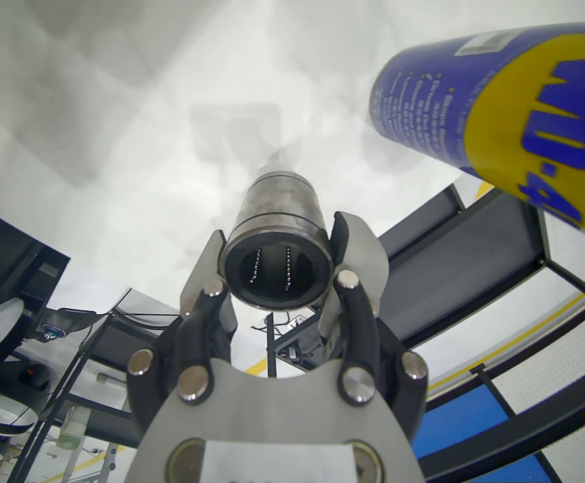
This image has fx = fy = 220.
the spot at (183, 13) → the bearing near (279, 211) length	14.1 cm
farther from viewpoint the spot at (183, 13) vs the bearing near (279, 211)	The spot at (183, 13)
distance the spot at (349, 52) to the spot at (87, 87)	18.4 cm
